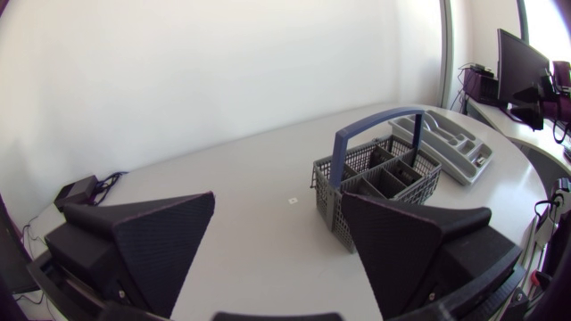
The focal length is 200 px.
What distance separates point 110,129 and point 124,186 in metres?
0.218

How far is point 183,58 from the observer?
1.868 feet

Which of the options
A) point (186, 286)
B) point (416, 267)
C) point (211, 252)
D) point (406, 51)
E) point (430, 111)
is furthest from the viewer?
point (406, 51)

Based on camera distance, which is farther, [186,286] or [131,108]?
[131,108]

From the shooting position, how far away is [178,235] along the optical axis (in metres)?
0.064

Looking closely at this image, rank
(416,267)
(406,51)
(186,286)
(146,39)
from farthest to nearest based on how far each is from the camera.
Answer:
(406,51), (146,39), (186,286), (416,267)

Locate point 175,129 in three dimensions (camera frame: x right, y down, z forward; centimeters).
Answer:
(-36.7, -5.6, 66.3)

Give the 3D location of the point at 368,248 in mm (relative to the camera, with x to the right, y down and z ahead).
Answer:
(39, 44, 72)

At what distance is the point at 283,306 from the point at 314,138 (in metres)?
0.535

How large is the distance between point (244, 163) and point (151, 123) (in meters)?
0.372

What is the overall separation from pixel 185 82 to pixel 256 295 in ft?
2.081

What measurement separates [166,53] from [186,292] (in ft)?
2.153

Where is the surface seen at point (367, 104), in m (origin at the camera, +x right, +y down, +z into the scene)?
(0.444, -0.201, 0.916)

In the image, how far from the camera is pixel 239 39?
60.8cm

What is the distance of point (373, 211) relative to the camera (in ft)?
0.234

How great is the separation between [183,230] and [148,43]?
0.683 meters

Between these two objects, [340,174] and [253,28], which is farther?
[253,28]

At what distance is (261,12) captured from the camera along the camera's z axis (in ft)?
1.927

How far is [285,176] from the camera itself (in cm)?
52.6

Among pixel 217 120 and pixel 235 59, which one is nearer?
pixel 235 59

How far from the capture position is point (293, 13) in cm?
62.1

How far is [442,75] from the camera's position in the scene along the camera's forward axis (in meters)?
0.748

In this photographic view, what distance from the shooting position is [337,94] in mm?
836
